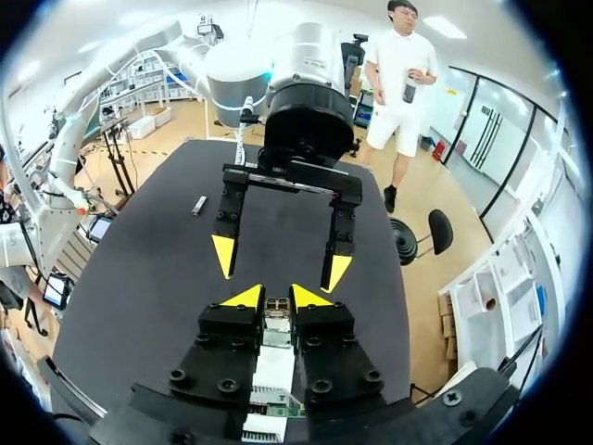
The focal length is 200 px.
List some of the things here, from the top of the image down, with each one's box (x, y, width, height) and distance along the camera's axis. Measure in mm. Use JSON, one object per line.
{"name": "white storage box", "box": [154, 108, 17, 20], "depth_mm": 2466}
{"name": "white storage box", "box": [129, 116, 27, 23], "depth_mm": 2134}
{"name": "red fire extinguisher", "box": [433, 140, 13, 21], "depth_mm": 2898}
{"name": "black round stool", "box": [389, 210, 64, 56], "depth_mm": 954}

